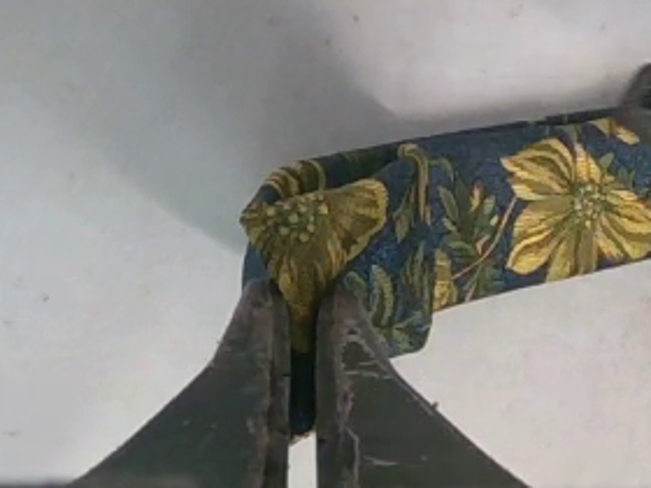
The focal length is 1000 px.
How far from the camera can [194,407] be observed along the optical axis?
0.097 metres

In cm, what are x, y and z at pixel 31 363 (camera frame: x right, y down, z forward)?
(-5.5, 2.2, 18.9)

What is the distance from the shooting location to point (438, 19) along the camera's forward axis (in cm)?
21.3

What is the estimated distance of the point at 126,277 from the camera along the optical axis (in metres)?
0.194

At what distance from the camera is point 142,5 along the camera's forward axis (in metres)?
0.184

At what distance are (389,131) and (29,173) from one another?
7.5 centimetres

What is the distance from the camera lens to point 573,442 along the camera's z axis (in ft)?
0.835

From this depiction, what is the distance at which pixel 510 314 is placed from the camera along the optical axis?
0.237 m

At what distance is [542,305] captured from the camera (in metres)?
0.241

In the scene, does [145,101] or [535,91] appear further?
[535,91]

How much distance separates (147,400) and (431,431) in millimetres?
119

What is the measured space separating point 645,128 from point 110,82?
0.098 m

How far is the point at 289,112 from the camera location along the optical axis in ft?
0.660

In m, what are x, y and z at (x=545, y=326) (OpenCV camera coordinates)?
(0.053, 0.020, 0.243)

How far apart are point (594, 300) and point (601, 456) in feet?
0.140

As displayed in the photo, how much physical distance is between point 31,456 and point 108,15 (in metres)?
0.085

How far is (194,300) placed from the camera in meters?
0.201

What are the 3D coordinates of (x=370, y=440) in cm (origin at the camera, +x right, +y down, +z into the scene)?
(0.4, 1.7, 8.8)
